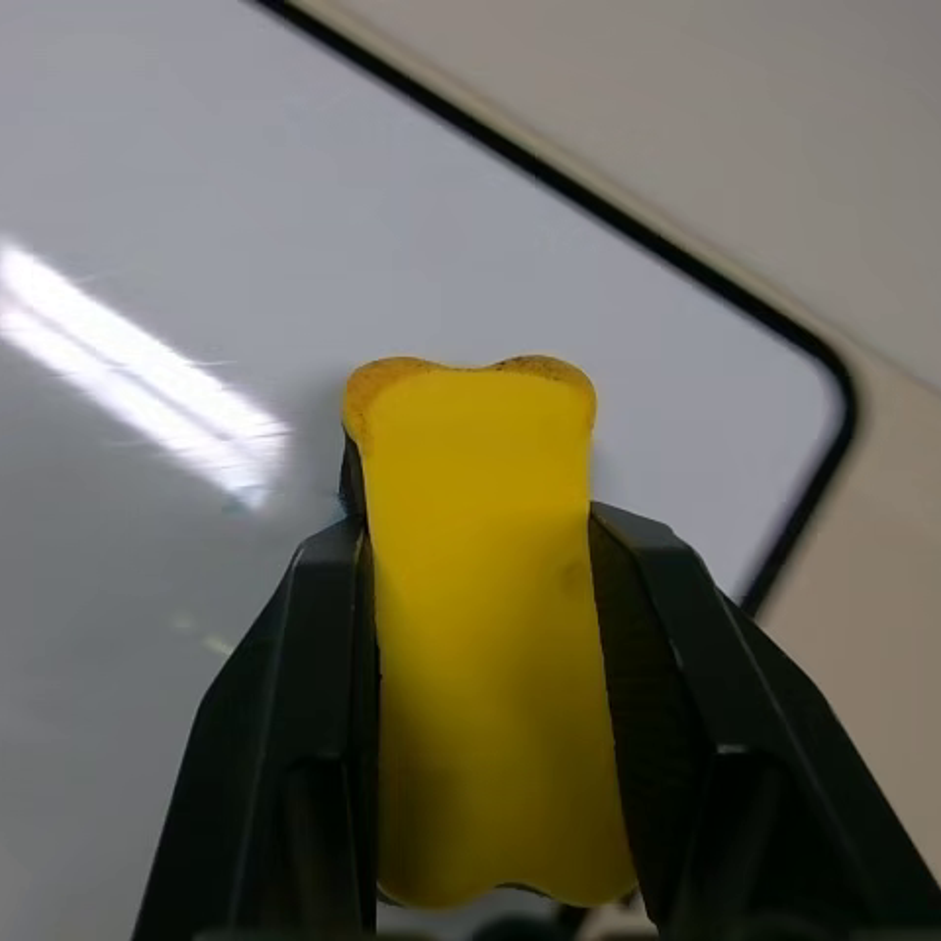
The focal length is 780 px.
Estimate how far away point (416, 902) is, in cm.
8.2
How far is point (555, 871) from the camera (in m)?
0.083
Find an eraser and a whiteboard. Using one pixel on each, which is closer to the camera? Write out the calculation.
Eraser: at (485, 638), depth ≈ 8.9 cm
Whiteboard: at (77, 255), depth ≈ 12.7 cm
Compare the depths: 8.9 < 12.7
Closer to the camera: eraser
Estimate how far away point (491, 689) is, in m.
0.087
